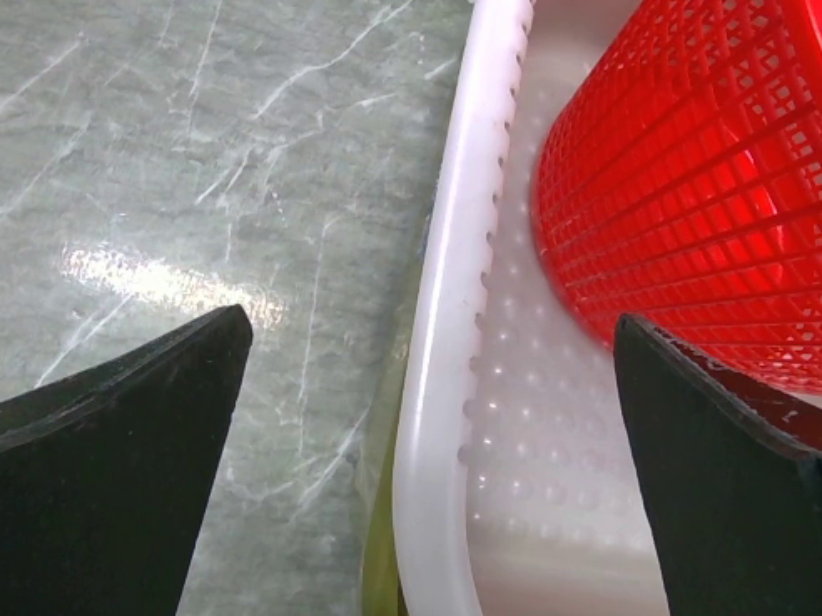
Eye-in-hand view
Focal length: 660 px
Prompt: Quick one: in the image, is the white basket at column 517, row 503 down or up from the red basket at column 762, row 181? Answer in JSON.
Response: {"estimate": "down"}

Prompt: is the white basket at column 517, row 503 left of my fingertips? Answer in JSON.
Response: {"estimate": false}

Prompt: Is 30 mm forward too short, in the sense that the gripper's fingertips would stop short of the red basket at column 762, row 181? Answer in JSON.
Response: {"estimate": true}

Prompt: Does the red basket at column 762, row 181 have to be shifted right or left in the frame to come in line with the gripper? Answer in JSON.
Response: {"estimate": "left"}

